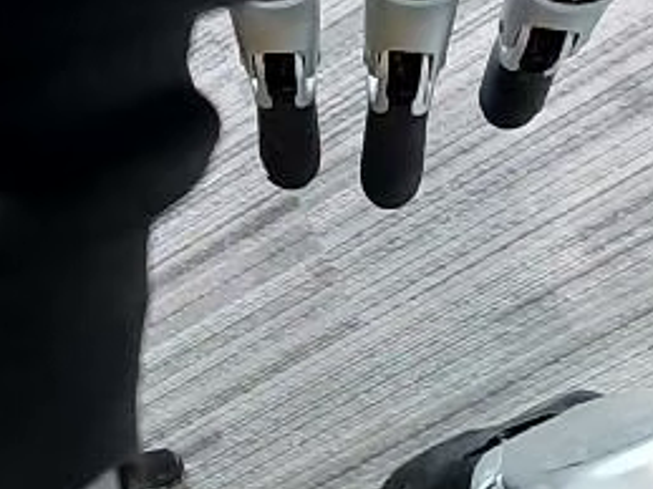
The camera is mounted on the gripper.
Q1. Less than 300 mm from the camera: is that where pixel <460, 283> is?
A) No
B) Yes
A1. A)

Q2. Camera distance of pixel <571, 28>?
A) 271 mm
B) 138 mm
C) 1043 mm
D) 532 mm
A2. B)

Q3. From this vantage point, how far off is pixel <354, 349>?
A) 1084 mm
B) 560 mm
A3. B)

